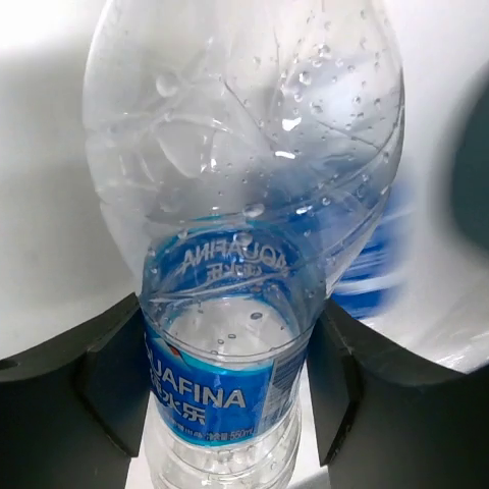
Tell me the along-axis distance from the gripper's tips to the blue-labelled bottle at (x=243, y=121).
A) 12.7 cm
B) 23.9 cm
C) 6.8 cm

C

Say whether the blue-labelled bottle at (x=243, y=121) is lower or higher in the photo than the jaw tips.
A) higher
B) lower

A

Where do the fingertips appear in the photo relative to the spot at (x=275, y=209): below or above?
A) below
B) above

A

